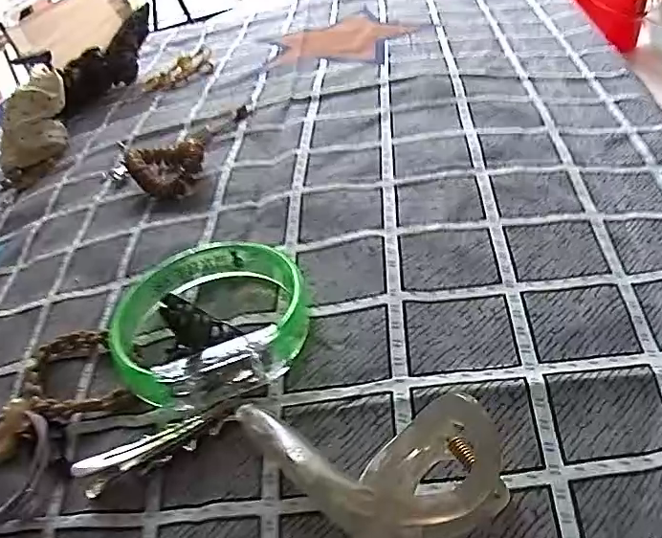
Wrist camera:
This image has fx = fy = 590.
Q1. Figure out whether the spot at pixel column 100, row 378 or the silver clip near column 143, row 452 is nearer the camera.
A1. The silver clip near column 143, row 452

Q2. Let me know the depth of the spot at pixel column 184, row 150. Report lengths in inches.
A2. ~12.7 in

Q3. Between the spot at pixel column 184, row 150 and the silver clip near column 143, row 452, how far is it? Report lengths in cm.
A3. ~18.8 cm

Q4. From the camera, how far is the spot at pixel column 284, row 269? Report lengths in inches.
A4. ~9.1 in

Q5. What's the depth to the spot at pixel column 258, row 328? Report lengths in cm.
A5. ~22.3 cm

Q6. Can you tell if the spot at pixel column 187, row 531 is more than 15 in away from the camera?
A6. No

